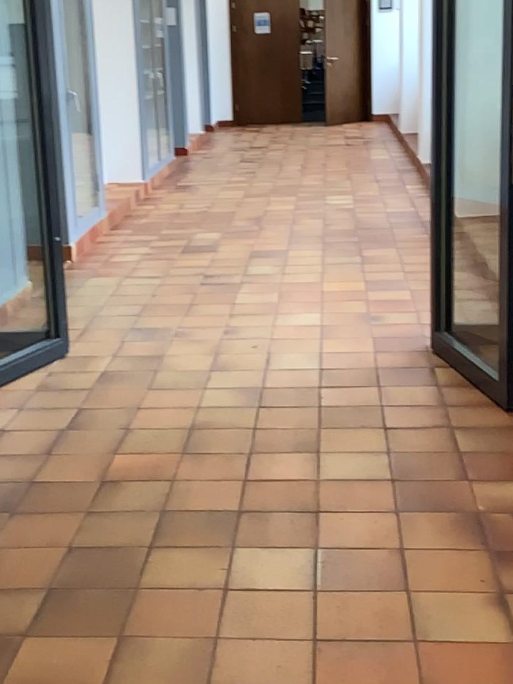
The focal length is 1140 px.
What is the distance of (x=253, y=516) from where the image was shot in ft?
11.9

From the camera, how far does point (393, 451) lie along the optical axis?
13.4 feet

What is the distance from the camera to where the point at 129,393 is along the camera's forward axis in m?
4.80

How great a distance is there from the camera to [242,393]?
4.74 meters

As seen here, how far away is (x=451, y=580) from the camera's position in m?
3.17

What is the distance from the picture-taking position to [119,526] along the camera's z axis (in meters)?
3.56
